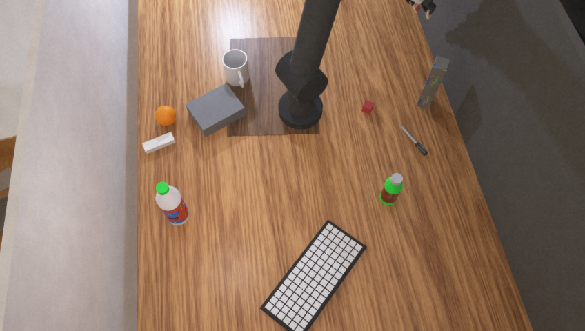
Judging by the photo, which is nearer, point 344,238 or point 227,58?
point 344,238

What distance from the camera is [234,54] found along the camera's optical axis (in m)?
1.49

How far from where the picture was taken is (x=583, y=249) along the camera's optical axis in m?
0.94

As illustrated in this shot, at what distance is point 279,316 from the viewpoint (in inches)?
45.97

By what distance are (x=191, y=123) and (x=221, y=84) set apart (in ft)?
0.56

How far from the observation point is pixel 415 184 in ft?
4.44

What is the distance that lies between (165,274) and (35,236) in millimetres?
427

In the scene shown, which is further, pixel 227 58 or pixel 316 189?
pixel 227 58

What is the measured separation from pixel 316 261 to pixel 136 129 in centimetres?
87.3

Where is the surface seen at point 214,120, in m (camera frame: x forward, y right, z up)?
(1.400, -0.237, 0.136)

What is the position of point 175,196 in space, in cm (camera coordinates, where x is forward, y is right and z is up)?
(117.7, -29.7, -8.0)

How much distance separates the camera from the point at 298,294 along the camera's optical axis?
119.3 cm

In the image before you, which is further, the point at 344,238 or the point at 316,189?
the point at 316,189

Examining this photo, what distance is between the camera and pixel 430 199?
52.45 inches

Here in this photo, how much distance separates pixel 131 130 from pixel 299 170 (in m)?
0.65

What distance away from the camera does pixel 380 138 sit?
1.42 m

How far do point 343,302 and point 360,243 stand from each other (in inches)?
6.36

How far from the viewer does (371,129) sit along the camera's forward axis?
1438 millimetres

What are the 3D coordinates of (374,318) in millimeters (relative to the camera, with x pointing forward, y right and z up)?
(1182, 210, -391)

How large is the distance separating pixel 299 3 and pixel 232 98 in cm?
50.0

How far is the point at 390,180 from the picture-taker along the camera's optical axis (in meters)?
1.24

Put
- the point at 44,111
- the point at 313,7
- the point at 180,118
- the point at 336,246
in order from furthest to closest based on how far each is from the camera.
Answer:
the point at 180,118, the point at 336,246, the point at 313,7, the point at 44,111

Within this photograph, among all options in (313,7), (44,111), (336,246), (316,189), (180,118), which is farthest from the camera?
(180,118)
